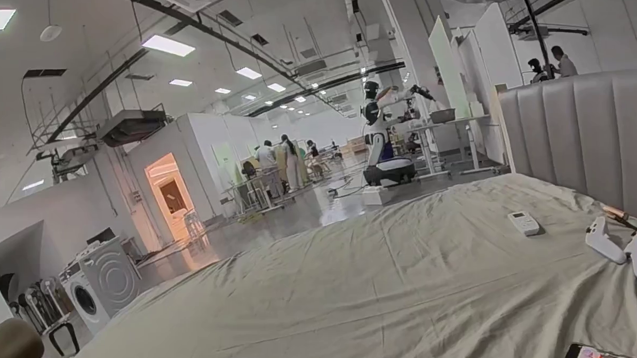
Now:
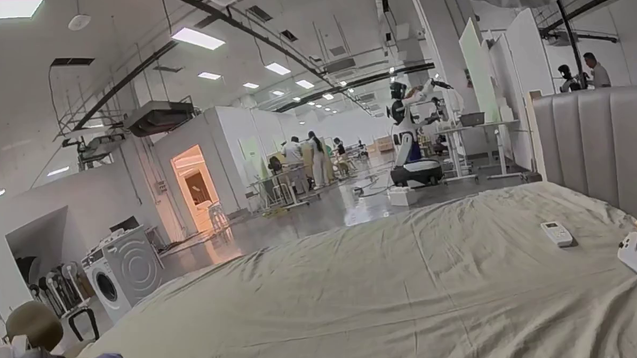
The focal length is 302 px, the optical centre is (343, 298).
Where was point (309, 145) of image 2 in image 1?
[282, 149]
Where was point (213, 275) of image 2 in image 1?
[188, 282]
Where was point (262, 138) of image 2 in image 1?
[235, 144]
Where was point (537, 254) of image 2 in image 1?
[503, 243]
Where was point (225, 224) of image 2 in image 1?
[201, 232]
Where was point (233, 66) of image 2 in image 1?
[205, 72]
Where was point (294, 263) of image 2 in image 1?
[266, 266]
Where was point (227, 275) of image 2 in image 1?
[201, 281]
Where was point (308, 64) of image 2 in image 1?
[279, 68]
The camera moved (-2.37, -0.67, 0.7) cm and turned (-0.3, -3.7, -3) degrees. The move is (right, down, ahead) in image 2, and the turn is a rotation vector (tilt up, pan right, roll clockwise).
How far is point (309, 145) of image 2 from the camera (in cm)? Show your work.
Match in image 1: (282, 149)
Lens distortion: too large to triangulate
Depth by eye ≈ 661.4 cm
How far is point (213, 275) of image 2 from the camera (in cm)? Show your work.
Match in image 1: (188, 282)
Lens distortion: too large to triangulate
Depth by eye ≈ 120.2 cm
